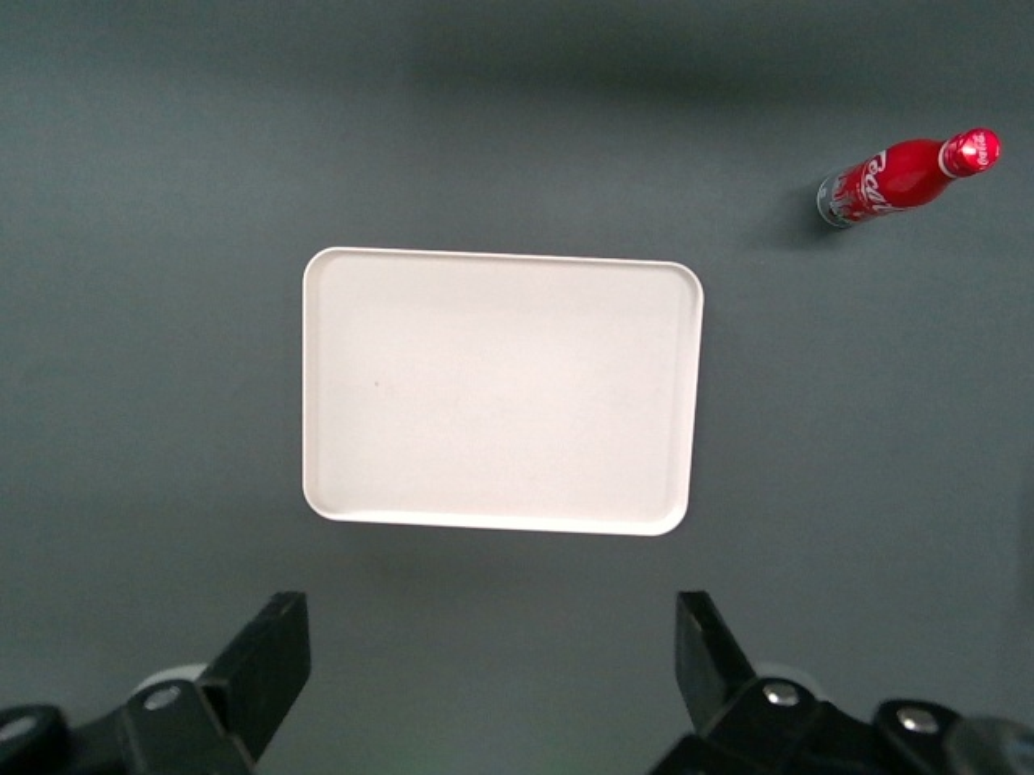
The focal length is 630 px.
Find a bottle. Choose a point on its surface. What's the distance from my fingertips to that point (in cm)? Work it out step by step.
Where the fingertips would meet: at (485, 602), depth ≈ 15.5 cm
Bottle: at (907, 176), depth ≈ 45.4 cm
Forward = object depth − fingertip depth = 45.4 − 15.5 = 29.9 cm
Right of the fingertips ≈ 29.1 cm
Down from the fingertips ≈ -20.9 cm
Total distance = √(forward² + right² + down²) = √(29.9² + 29.1² + (-20.9)²) = 46.7 cm
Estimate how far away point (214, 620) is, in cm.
63.5
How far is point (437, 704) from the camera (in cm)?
64.5
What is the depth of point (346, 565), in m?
0.628
